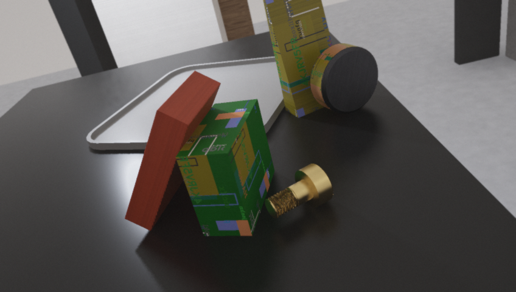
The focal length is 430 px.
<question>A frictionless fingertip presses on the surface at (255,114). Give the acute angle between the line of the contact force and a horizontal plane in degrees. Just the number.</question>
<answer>0</answer>
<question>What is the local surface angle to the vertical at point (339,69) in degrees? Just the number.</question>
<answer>0</answer>
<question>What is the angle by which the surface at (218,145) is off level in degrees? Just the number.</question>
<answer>0</answer>
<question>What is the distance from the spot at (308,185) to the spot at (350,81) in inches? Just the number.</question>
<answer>7.7</answer>
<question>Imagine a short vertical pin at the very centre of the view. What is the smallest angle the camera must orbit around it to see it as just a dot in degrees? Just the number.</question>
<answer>62</answer>
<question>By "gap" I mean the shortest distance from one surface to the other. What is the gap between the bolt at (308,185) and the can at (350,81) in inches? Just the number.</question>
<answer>5.6</answer>
